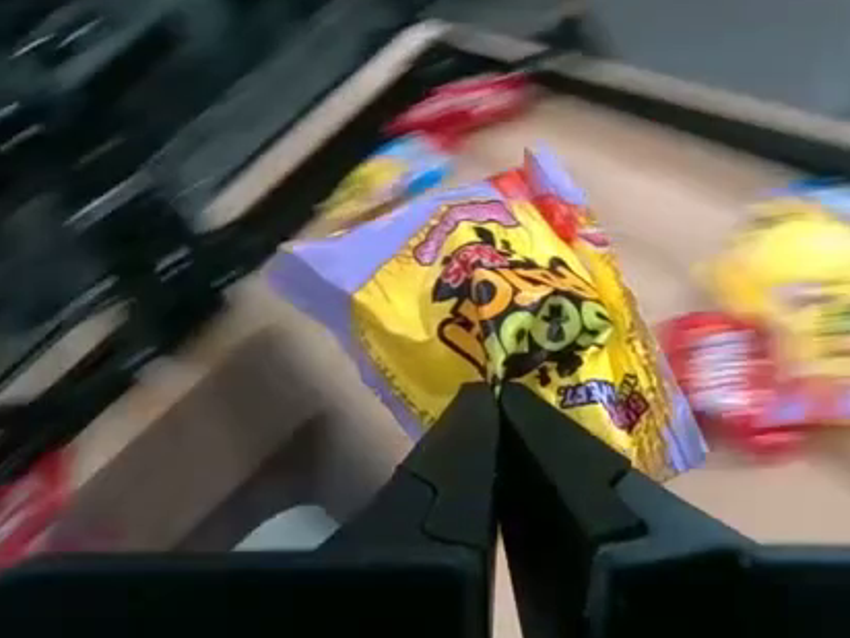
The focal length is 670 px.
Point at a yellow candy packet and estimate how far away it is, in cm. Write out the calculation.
Pixel: (469, 292)
Endpoints: (389, 406), (625, 289)
Size in pixels = sqrt((625 - 389)**2 + (406 - 289)**2) = 263 px
Actual size ~ 4.9 cm
Distance = focal length * actual size / size in pixels = 670 * 4.9 / 263 = 12.5 cm
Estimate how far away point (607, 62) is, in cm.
54.6
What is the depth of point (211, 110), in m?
3.443
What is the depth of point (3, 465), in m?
0.609
